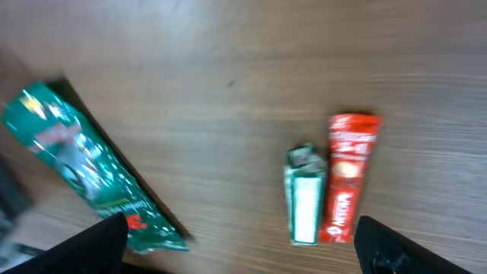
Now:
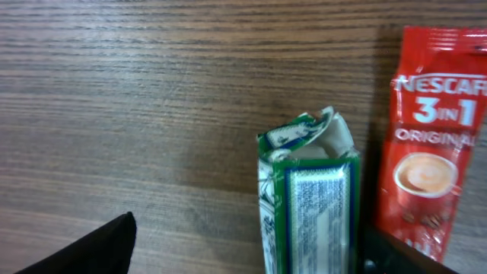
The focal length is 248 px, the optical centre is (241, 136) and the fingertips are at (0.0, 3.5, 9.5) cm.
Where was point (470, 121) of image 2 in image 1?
[365, 151]
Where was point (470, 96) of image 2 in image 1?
[365, 141]
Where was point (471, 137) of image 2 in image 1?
[366, 157]
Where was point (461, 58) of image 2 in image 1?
[360, 126]
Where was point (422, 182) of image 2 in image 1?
[345, 172]
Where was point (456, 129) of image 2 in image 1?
[359, 154]
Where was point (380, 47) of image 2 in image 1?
[326, 116]
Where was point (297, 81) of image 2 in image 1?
[290, 129]
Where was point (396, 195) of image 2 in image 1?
[334, 176]
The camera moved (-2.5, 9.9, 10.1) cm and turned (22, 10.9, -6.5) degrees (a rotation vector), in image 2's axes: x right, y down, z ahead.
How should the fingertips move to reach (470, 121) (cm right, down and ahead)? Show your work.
Same point in image 1: (365, 151)
Lens distortion: small
Corrected for the turn = (365, 151) rotated by (-22, -10.9, 6.5) degrees = (312, 261)
Disparity in x = 312 − 470 = -158 px
Pixels from centre = 312 − 241 = 71 px
Depth = (focal length × move right − pixels from centre × move ahead) ÷ disparity = (248 × (-2.5) − 71 × 10.1) ÷ (-158) = (-620 − 717.1) ÷ (-158) = -1337.1 ÷ (-158) = 8.5 cm
Right of the camera ≈ 8.0 cm
Down from the camera ≈ -0.5 cm
Offset = (right, down, depth) − fingertips = (8.0, -0.5, 8.5) − (0.0, 3.5, 9.5) = (8.0, -4.0, -1.0) cm
Between the fingers? no
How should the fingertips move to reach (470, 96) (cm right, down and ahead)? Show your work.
Same point in image 1: (365, 141)
Lens distortion: small
Corrected for the turn = (365, 141) rotated by (-22, -10.9, 6.5) degrees = (312, 250)
Disparity in x = 312 − 470 = -158 px
Pixels from centre = 312 − 241 = 71 px
Depth = (focal length × move right − pixels from centre × move ahead) ÷ disparity = (248 × (-2.5) − 71 × 10.1) ÷ (-158) = (-620 − 717.1) ÷ (-158) = -1337.1 ÷ (-158) = 8.5 cm
Right of the camera ≈ 8.0 cm
Down from the camera ≈ -1.4 cm
Offset = (right, down, depth) − fingertips = (8.0, -1.4, 8.5) − (0.0, 3.5, 9.5) = (8.0, -4.9, -1.0) cm
Between the fingers? no
